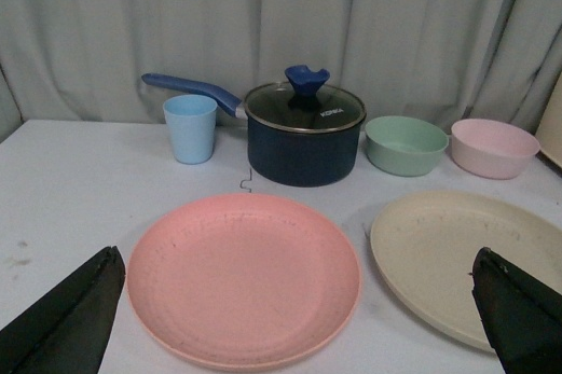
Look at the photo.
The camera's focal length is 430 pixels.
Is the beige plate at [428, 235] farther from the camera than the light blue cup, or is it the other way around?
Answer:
light blue cup
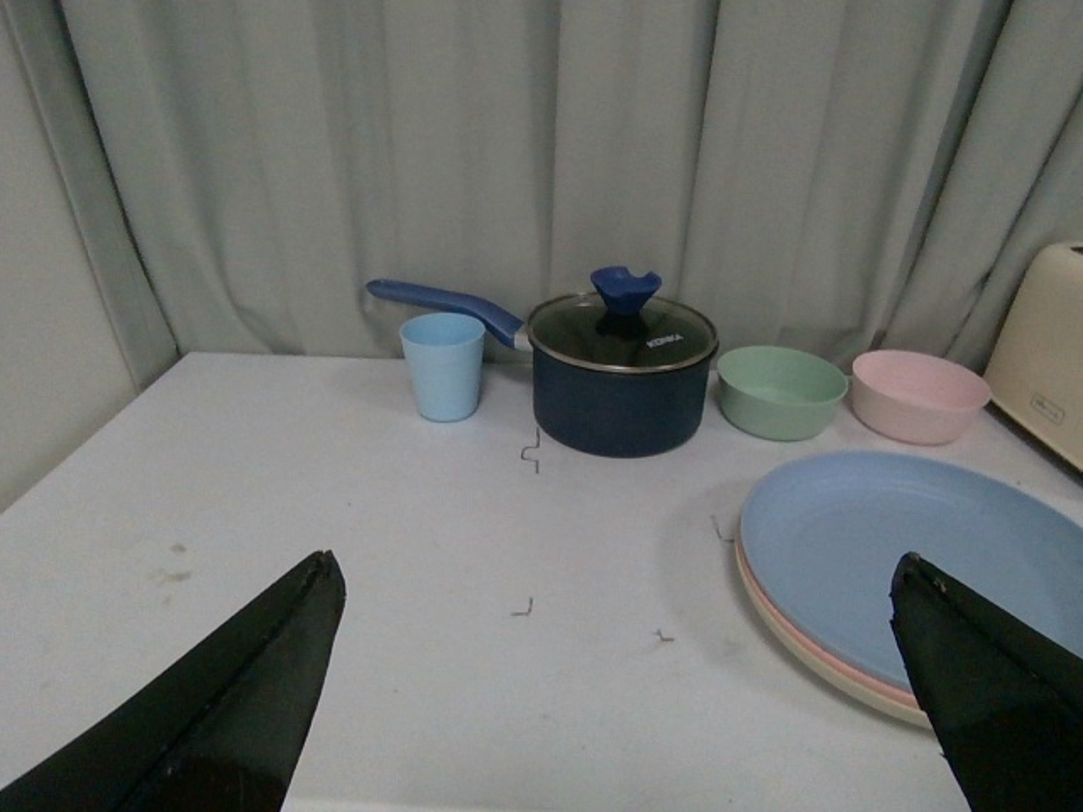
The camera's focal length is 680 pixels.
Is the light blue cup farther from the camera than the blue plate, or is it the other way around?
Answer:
light blue cup
